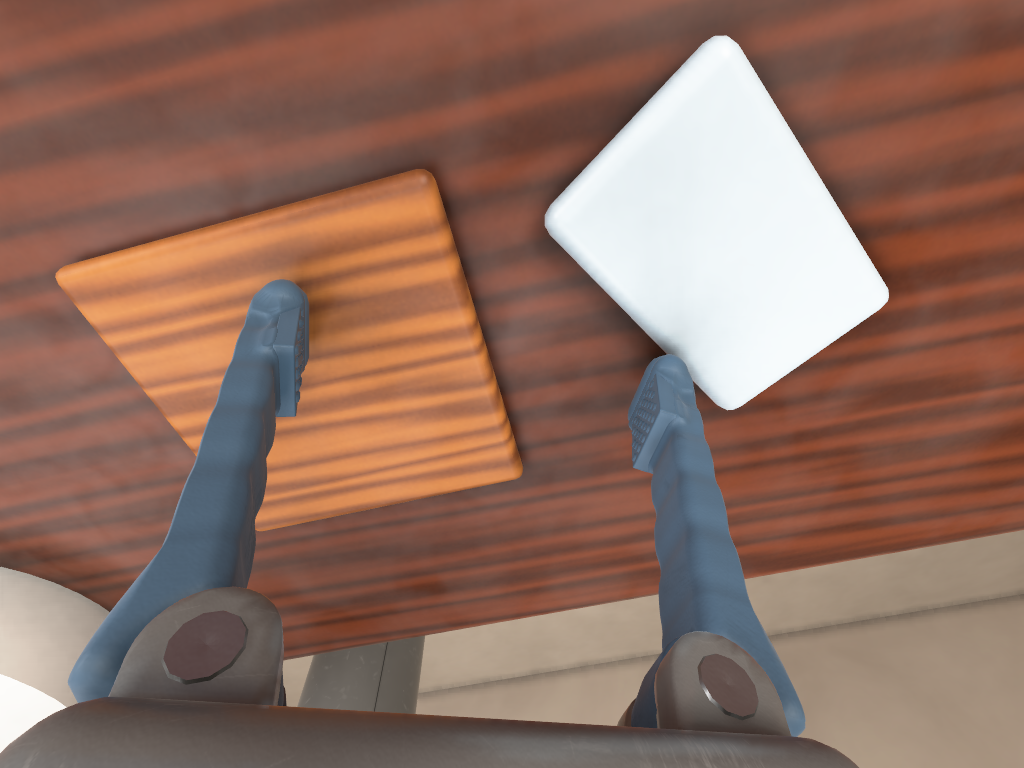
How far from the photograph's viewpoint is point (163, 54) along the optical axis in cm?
13.5

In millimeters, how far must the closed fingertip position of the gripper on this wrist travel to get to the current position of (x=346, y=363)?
54

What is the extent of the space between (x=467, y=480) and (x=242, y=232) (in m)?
0.134

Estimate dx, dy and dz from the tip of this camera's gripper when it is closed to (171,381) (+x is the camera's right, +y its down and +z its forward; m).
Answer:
(-0.124, 0.010, 0.006)

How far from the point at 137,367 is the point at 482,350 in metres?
0.134

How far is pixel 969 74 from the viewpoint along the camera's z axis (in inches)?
5.74

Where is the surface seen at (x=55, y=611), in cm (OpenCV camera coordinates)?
(-25.1, 12.5, 25.2)

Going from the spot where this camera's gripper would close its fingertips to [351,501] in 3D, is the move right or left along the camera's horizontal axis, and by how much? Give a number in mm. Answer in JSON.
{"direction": "left", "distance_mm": 66}

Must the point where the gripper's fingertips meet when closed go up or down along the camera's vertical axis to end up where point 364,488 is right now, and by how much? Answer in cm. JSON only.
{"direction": "down", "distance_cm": 6.0}

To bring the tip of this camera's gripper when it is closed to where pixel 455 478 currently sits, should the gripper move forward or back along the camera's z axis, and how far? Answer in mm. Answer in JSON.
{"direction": "forward", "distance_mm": 39}

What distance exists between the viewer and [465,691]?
177.9 centimetres

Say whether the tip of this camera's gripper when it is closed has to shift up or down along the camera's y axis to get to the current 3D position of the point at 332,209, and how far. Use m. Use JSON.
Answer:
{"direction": "up", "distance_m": 0.046}

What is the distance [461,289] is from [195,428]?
0.130 meters

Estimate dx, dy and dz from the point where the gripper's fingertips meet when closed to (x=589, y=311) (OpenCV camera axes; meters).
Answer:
(0.042, -0.018, 0.007)

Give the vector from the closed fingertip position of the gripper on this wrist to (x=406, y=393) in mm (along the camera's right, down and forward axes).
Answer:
(-32, 15, 13)

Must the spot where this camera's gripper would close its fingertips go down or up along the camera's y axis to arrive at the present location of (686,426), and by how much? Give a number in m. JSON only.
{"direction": "down", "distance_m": 0.024}

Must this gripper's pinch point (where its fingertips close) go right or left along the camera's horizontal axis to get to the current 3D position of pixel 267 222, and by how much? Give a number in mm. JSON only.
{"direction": "left", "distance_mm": 70}

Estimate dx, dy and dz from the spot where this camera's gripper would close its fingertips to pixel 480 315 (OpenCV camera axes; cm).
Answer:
(-0.1, -1.6, 0.7)

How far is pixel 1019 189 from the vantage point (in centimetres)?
16.5

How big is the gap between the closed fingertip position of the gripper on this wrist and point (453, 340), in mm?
13
